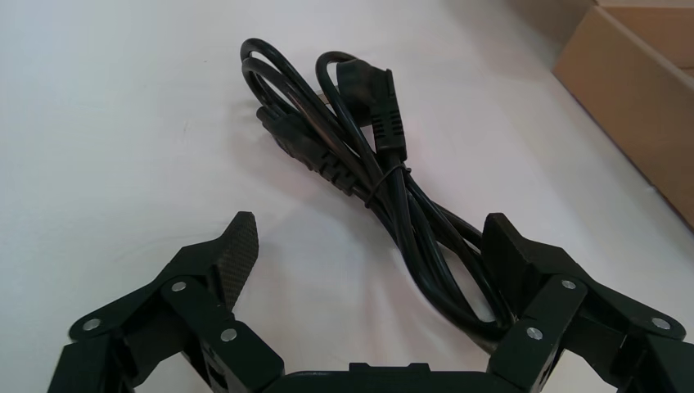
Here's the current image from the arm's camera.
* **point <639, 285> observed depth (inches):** 8.0
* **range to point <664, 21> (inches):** 10.8
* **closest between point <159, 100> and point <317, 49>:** point <159, 100>
